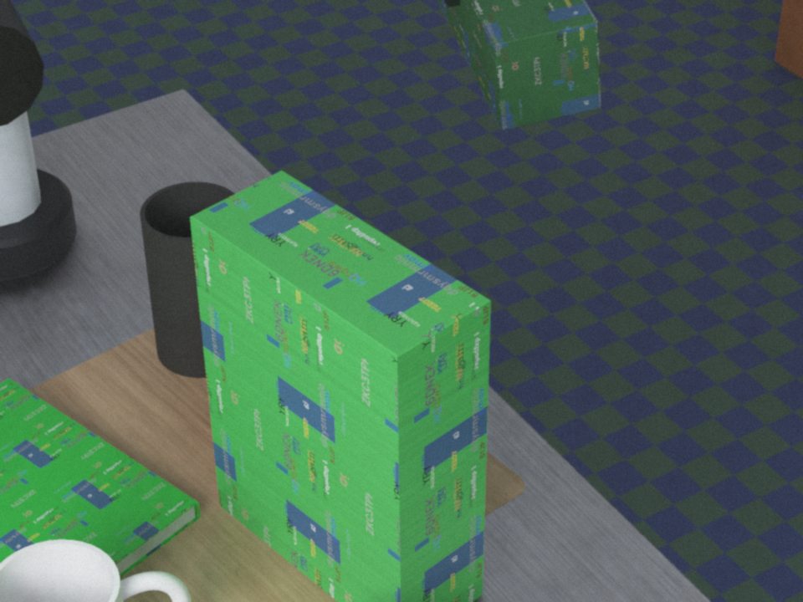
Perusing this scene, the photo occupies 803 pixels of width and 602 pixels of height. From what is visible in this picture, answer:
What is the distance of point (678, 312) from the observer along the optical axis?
2.653m

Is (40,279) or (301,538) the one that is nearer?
(301,538)

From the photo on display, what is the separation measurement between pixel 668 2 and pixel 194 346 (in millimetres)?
2423

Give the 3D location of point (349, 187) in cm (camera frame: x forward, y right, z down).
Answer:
(292.3, -8.7, -18.8)

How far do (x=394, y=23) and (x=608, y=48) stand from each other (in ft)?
1.351

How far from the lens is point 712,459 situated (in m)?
2.399

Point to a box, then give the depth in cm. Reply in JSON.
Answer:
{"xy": [344, 395], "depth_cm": 90.8}

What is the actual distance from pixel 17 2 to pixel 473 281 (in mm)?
1249

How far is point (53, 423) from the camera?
112.3 cm

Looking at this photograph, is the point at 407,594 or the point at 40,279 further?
the point at 40,279

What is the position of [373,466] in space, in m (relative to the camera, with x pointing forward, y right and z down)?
(0.918, -0.015, 0.087)

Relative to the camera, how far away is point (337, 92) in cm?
316.1

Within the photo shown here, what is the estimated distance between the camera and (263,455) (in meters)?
1.007

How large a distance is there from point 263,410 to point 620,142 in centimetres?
211.6

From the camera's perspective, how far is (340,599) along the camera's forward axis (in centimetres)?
101.5

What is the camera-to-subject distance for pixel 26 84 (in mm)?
1187

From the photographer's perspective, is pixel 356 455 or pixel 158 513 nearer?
pixel 356 455

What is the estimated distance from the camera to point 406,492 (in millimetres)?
915
